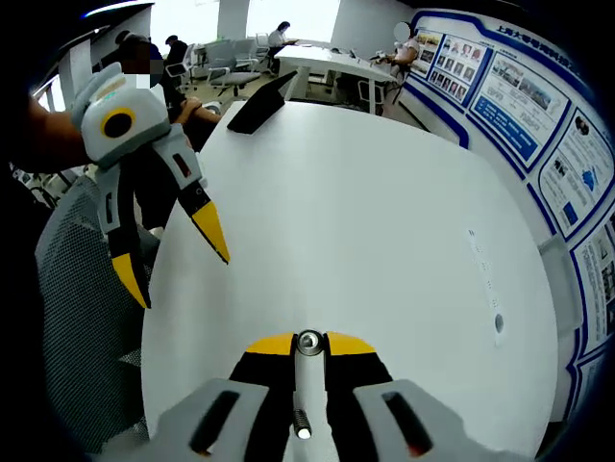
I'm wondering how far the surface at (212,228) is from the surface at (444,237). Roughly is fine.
Looks like 37 cm.
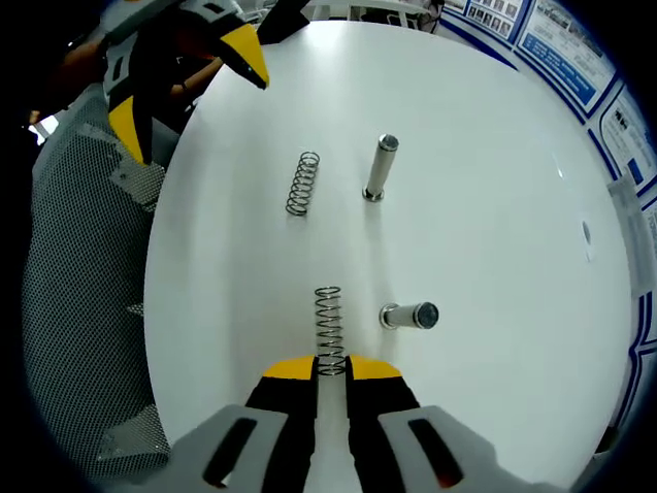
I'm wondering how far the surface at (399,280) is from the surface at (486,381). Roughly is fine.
Looks like 12 cm.
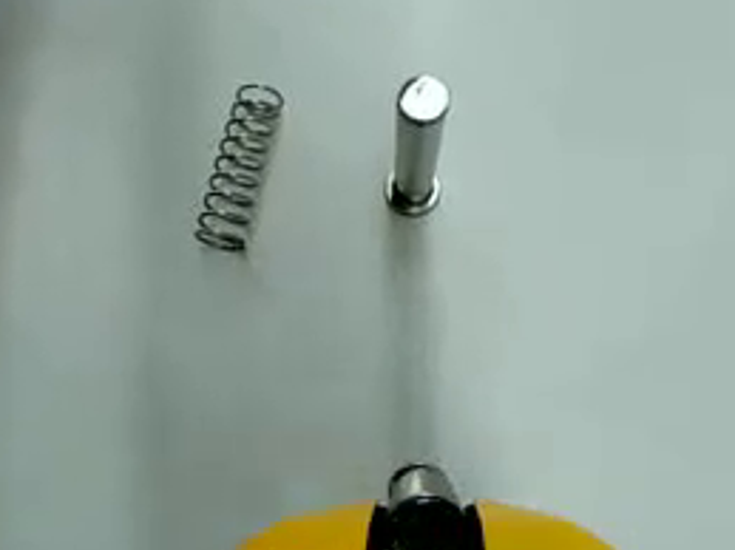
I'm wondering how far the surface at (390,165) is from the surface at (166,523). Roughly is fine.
Looks like 13 cm.
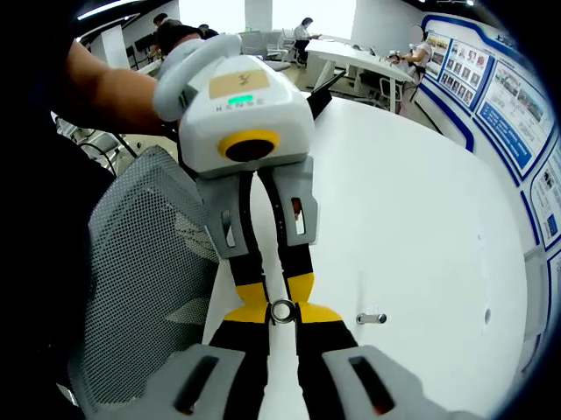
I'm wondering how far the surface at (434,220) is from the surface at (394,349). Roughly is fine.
Looks like 27 cm.
